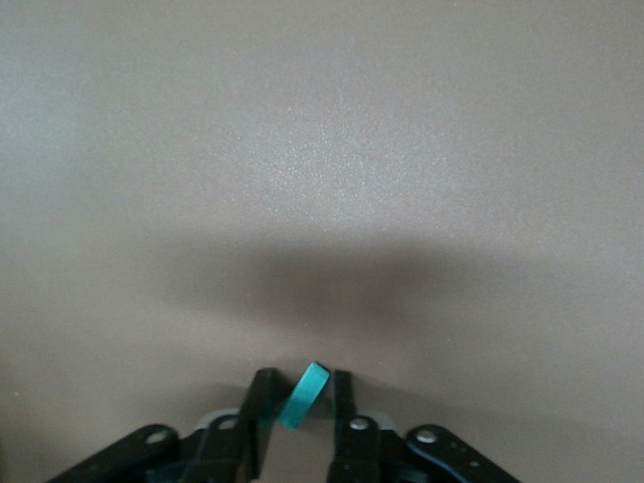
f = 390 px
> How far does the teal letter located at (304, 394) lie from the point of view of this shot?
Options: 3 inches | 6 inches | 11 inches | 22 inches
6 inches
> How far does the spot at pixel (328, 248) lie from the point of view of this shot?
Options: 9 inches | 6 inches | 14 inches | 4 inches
6 inches
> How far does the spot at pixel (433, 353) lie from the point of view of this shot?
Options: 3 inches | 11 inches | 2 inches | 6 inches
6 inches
